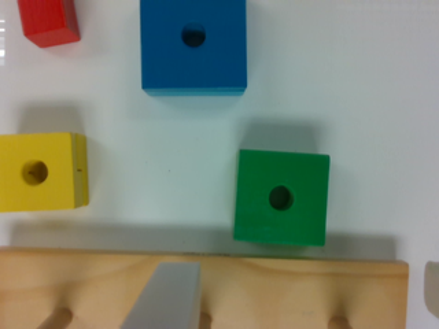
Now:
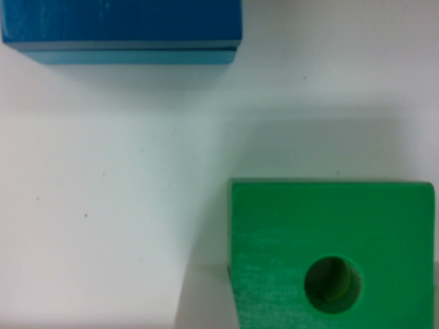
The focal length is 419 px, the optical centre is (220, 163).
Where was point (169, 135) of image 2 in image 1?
[210, 129]
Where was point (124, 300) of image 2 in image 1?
[183, 209]
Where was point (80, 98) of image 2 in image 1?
[168, 109]
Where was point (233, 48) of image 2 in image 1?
[243, 90]
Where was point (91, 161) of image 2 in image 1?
[171, 140]
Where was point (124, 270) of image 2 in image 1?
[184, 194]
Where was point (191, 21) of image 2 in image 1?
[225, 78]
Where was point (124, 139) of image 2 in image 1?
[188, 130]
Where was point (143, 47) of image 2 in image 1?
[202, 88]
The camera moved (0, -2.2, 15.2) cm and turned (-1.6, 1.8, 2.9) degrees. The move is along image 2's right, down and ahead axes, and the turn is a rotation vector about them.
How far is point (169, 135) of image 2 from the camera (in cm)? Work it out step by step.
Same point in image 1: (210, 129)
Lens distortion: small
Without the rotation = (210, 129) rotated by (1.6, -1.8, -2.9) degrees = (195, 118)
Parallax in x = 195 - 169 = 26 px
Pixels from centre = 195 - 220 = -25 px
Depth = (focal length × move right - pixels from centre × move ahead) / parallax = (419 × 0 - (-25) × 15.2) / 26 = (0 - (-380)) / 26 = 380 / 26 = 14.6 cm
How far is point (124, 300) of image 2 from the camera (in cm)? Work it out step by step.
Same point in image 1: (183, 209)
Lens distortion: small
Without the rotation = (183, 209) rotated by (1.6, -1.8, -2.9) degrees = (172, 199)
Parallax in y = 199 - 300 = -101 px
Pixels from centre = 199 - 163 = 36 px
Depth = (focal length × move down - pixels from centre × move ahead) / parallax = (419 × (-2.2) - 36 × 15.2) / (-101) = (-921.8 - 547.2) / (-101) = -1469 / (-101) = 14.5 cm
